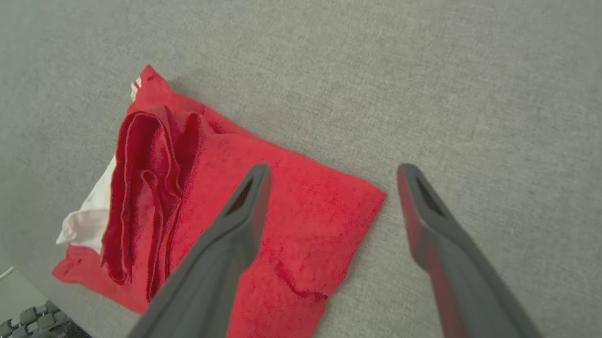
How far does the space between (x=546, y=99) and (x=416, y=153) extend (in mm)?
98

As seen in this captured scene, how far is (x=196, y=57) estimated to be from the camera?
0.297 m

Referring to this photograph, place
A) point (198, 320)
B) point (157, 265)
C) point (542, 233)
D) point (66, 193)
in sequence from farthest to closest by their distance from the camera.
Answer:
point (66, 193) > point (157, 265) > point (542, 233) > point (198, 320)

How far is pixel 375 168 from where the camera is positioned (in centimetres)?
22.2

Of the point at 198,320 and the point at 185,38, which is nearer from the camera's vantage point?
the point at 198,320

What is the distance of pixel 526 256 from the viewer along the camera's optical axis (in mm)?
185

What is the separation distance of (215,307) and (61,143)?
33.4 centimetres

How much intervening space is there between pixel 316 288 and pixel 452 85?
0.169 m

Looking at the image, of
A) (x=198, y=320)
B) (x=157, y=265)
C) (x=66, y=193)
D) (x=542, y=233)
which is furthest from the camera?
(x=66, y=193)

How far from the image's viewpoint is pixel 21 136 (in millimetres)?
344

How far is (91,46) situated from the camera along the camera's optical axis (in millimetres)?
345

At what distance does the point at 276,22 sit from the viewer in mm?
285

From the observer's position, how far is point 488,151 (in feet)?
0.668

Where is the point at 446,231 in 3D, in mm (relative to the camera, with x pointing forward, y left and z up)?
(78, -37, -16)

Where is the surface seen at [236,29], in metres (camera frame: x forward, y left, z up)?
(0.295, 0.059, 0.129)

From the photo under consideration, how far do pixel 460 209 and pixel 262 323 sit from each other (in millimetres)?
142

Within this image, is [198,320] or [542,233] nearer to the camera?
[198,320]

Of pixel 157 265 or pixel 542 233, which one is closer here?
pixel 542 233

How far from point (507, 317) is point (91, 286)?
0.286 metres

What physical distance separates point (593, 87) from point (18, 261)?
50.1cm

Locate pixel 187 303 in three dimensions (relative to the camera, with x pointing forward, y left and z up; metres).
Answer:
(0.067, 0.023, -0.027)

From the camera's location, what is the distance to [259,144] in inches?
9.21

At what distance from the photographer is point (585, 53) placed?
8.08 inches
